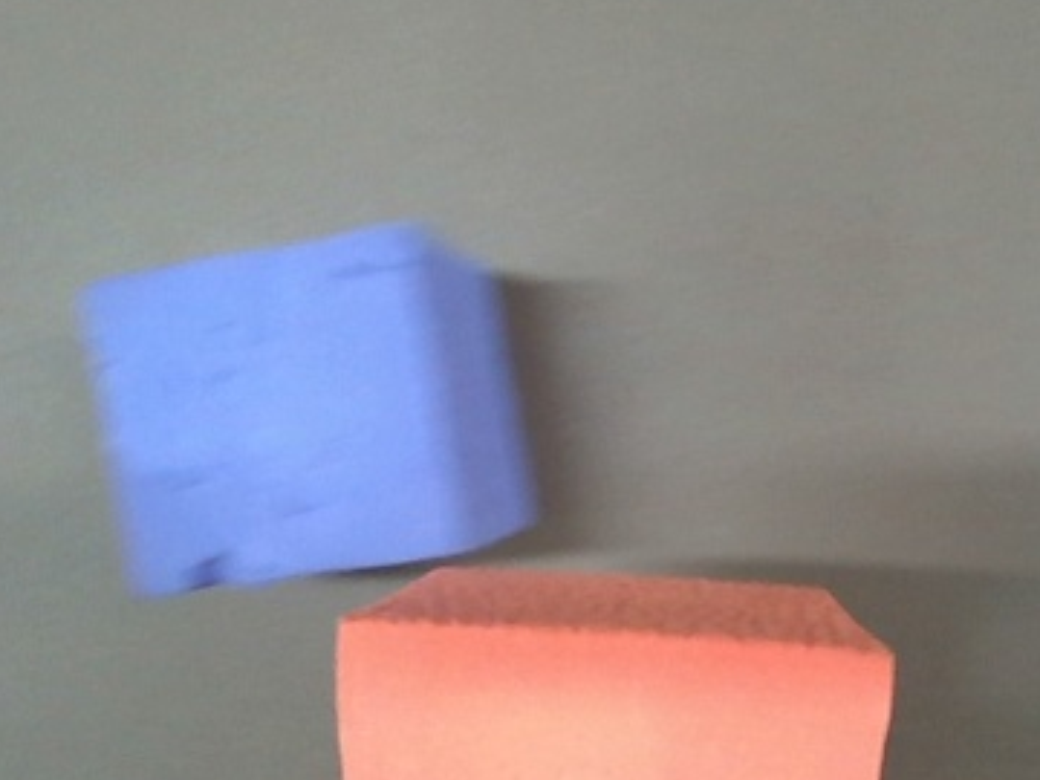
Q1. How far should the jaws open to grab the purple-blue cube (centimetres)?
A1. 5.7

Q2. The purple-blue cube length (centimetres)?
A2. 8.4

